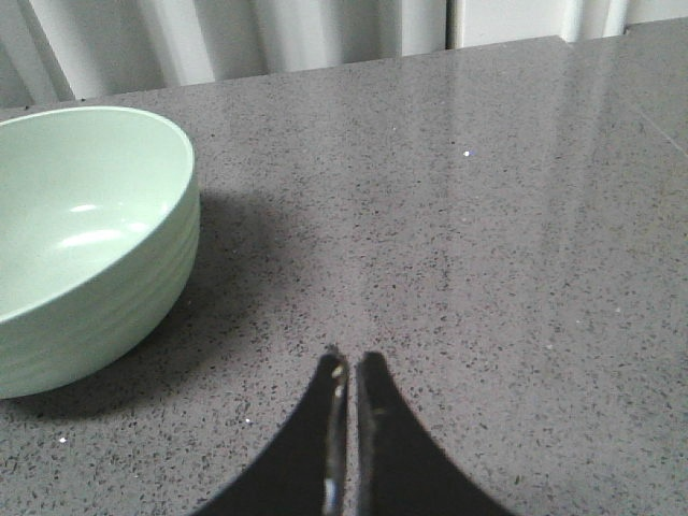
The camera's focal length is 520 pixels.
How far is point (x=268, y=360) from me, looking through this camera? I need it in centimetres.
29.5 centimetres
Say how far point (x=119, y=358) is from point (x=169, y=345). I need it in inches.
1.1 inches
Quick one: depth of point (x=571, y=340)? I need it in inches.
11.2 inches
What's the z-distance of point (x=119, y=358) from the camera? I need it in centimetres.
30.7 centimetres
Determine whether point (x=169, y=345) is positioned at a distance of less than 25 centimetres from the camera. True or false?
false
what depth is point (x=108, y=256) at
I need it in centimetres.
36.3 centimetres
